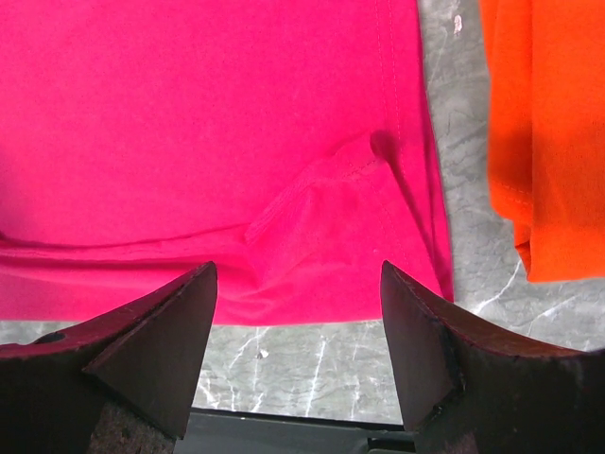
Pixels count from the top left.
The depth of the bright orange cloth shirt at pixel (544, 142) is 15.2 cm.
The Euclidean distance from the bright orange cloth shirt at pixel (544, 142) to the spot at pixel (403, 285) measures 9.4 cm.
Looking at the spot at pixel (419, 178) and the spot at pixel (565, 113), the one further back is the spot at pixel (419, 178).
The spot at pixel (442, 396) sits 7.7 cm from the camera.
Going straight from the spot at pixel (442, 396) to the spot at pixel (419, 178) covers 14.9 cm.
The spot at pixel (78, 429) is at a depth of 6.5 cm.
